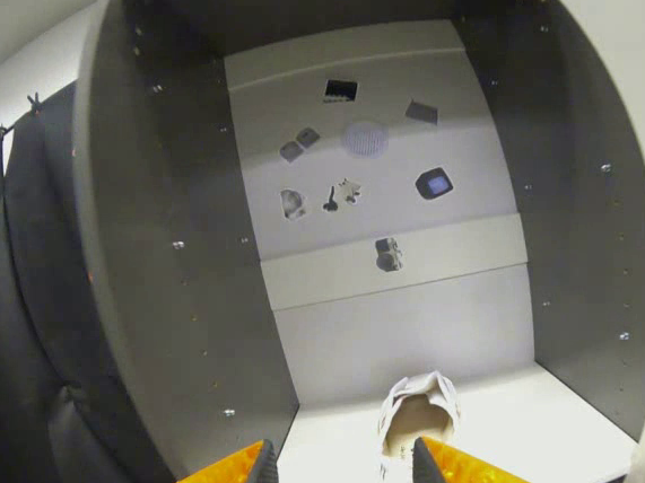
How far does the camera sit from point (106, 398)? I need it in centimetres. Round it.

66 centimetres

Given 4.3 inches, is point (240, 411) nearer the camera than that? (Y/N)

N

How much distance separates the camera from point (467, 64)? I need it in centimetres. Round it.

41 centimetres

